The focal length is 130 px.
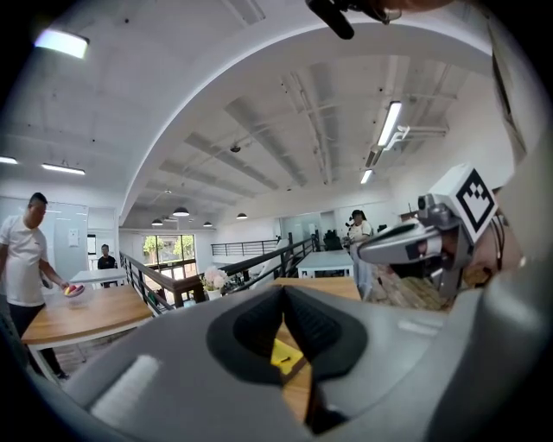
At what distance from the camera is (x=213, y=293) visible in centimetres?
46.4

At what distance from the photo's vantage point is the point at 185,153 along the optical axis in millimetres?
2982

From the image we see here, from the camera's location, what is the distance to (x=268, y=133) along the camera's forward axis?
2832 mm

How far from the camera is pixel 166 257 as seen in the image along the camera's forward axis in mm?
5241

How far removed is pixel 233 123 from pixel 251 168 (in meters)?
2.279

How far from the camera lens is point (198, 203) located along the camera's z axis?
6.088 metres

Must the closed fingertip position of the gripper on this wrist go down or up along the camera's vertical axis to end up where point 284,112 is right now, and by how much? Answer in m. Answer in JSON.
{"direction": "up", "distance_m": 2.273}

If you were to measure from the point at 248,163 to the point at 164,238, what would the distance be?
18.298ft

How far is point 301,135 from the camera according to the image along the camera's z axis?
2.958 metres

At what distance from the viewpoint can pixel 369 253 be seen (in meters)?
0.147

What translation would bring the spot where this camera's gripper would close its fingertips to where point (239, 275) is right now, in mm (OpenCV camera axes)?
(-2897, 4008, 8850)

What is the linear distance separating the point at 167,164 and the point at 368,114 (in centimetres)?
548.3

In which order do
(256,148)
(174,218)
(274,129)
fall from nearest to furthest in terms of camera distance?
1. (274,129)
2. (256,148)
3. (174,218)

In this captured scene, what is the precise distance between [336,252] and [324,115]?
2849 mm

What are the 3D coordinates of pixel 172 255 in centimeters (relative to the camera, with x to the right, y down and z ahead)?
(-548.8, 181.6, 549.7)

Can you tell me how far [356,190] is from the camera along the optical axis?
17.993ft

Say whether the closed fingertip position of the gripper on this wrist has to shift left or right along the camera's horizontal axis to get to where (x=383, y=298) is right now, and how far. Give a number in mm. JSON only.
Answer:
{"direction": "right", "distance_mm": 1714}

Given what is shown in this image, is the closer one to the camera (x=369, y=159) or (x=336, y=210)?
(x=369, y=159)

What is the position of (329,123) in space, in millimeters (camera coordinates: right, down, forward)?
(1121, -2177, 2388)

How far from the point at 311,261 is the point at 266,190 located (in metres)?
5.200

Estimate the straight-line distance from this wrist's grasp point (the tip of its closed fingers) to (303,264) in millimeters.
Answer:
1971

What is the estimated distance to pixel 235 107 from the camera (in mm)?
1962

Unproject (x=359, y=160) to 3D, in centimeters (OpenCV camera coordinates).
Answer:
(282.6, -213.1, 390.0)

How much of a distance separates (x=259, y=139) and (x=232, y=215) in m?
5.062

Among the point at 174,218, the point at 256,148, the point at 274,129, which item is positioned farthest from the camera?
the point at 174,218

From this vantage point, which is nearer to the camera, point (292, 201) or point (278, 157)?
point (278, 157)
